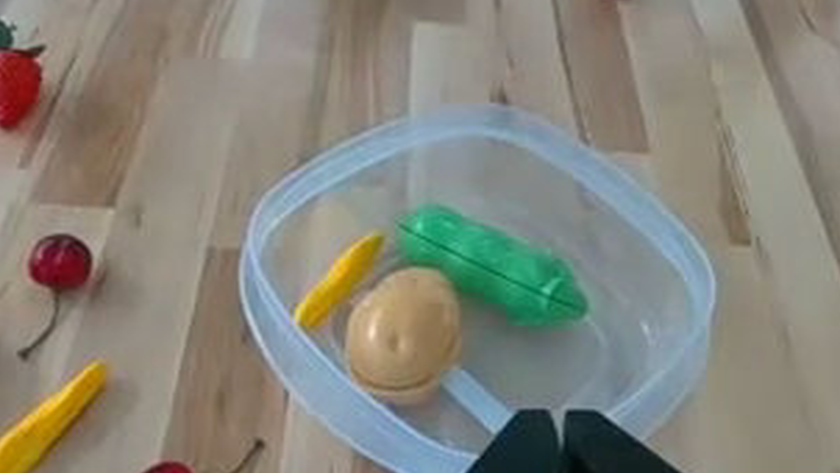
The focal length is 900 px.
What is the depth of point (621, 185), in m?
0.462
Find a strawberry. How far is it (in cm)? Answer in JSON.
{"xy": [6, 79], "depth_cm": 42.2}
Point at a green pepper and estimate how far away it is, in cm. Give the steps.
Pixel: (490, 265)
Opposite edges: (406, 217), (583, 315)
Size in pixels = √((583 − 406)² + (315 − 217)²) = 202 px
Physical size ≈ 8.9 cm
Distance = focal length × physical size / size in pixels = 900 × 8.9 / 202 = 39.7 cm
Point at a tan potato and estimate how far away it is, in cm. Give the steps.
Pixel: (404, 335)
Opposite edges: (404, 268), (404, 404)
Size in pixels = 404 − 268 = 136 px
Physical size ≈ 5.4 cm
Distance = focal length × physical size / size in pixels = 900 × 5.4 / 136 = 35.7 cm
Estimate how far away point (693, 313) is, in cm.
42.3
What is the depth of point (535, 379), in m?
0.387
